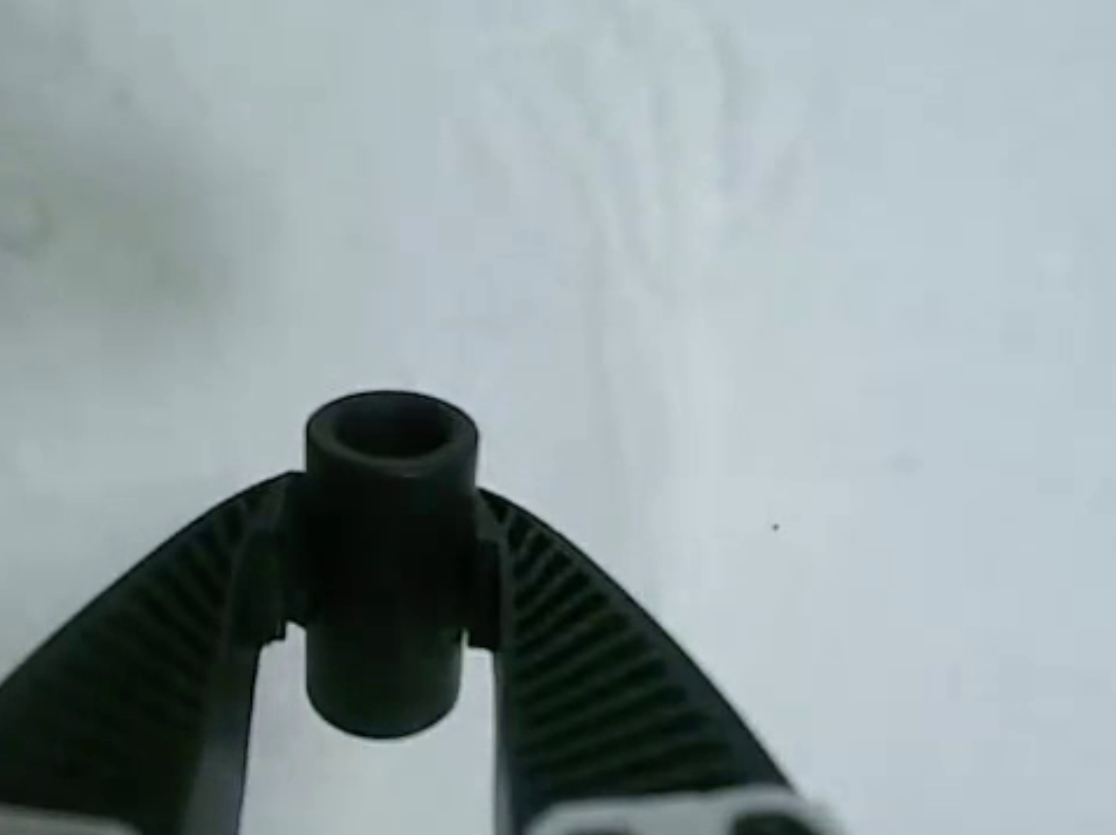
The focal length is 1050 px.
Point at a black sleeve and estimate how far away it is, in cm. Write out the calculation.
Pixel: (387, 564)
Edges: (390, 391), (390, 737)
Size in the image = 737 - 391 = 346 px
True size: about 4.3 cm
Depth = focal length * true size / size in the image = 1050 * 4.3 / 346 = 13.0 cm
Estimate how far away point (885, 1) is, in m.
0.174
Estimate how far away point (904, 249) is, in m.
0.184
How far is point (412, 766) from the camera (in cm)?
21.1
